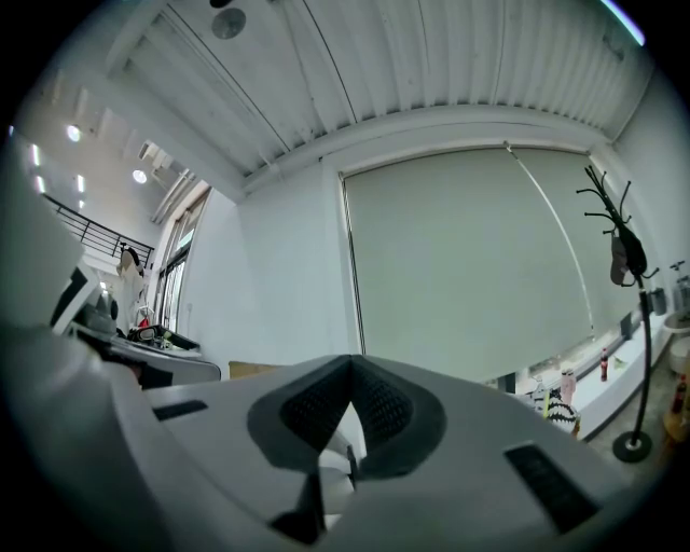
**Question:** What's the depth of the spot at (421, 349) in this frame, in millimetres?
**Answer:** around 875 millimetres

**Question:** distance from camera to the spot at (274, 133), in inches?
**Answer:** around 47.6 inches

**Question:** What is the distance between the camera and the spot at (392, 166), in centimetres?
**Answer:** around 130.3 centimetres

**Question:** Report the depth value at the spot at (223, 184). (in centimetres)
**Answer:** around 138.7 centimetres

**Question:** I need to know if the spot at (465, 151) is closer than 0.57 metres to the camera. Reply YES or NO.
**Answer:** NO

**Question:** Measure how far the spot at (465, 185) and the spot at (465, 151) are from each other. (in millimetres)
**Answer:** around 482 millimetres

